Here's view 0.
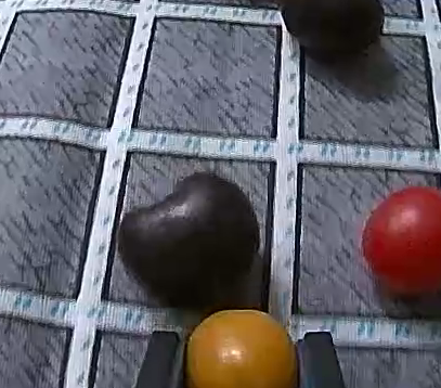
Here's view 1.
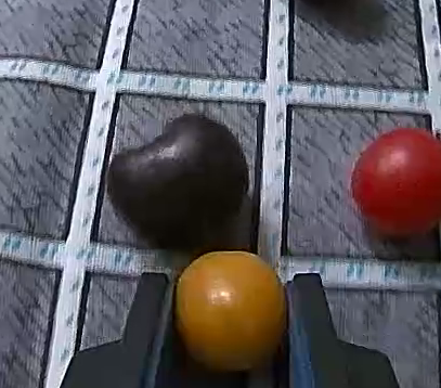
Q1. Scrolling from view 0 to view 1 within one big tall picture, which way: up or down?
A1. down

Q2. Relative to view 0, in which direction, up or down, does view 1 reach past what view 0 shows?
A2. down

